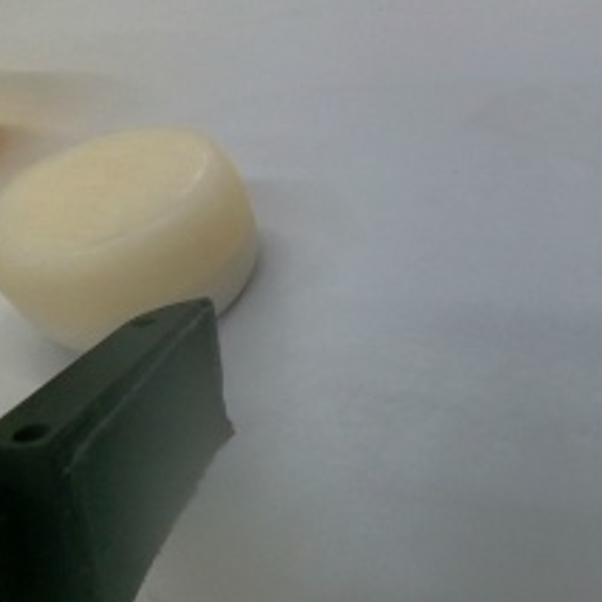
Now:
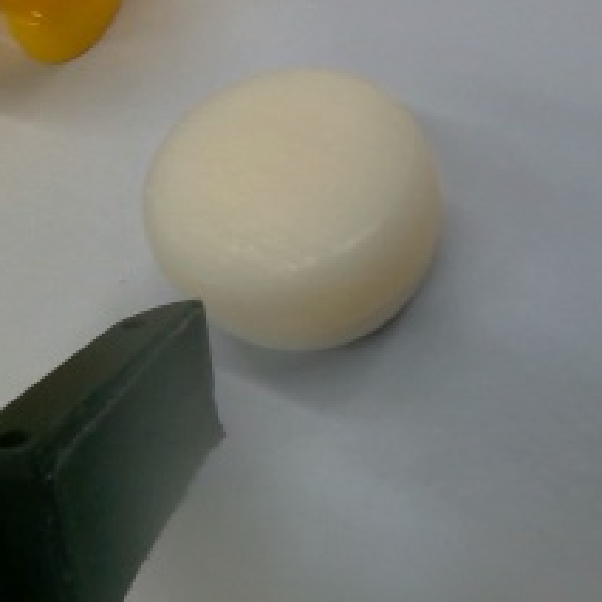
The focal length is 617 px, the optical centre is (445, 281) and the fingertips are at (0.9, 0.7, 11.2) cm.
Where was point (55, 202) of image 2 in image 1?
out of view
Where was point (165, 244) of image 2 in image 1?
[0, 265]
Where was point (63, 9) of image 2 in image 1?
out of view
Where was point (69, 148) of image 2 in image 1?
out of view
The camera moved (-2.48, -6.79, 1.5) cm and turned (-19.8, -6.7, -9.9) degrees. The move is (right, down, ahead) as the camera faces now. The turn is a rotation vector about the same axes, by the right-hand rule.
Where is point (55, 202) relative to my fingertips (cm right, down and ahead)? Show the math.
In image 1: out of view, so can't triangulate
Depth ≈ 18.1 cm
Right of the camera ≈ -11.6 cm
Down from the camera ≈ -2.4 cm
From the fingertips = (right, down, depth) - fingertips = (-11.6, -2.4, 18.1) - (0.9, 0.7, 11.2) = (-12.5, -3.1, 6.9) cm
Would closing now pinch that exact spot? no
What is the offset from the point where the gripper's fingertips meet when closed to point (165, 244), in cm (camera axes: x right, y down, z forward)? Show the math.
In image 1: (0, 265)
Lens distortion: small
With the camera's turn undone = (0, 265) rotated by (19.8, 6.7, 9.9) degrees = (95, -23)
Disparity in y = -23 - 244 = -267 px
Pixels from centre = -23 - 281 = -304 px
Depth = (focal length × move down - pixels from centre × move ahead) / disparity = (617 × (-6.79) - (-304) × 1.5) / (-267) = (-4189.43 - (-456)) / (-267) = -3733.43 / (-267) = 14.0 cm
Right of the camera = (x - centre x) × depth / focal length = (165 - 445) × 14.0 / 617 = -6.4 cm
Down from the camera = (y - centre y) × depth / focal length = (244 - 281) × 14.0 / 617 = -0.8 cm
From the fingertips = (right, down, depth) - fingertips = (-6.4, -0.8, 14.0) - (0.9, 0.7, 11.2) = (-7.3, -1.5, 2.8) cm
Would closing now pinch that exact spot? no
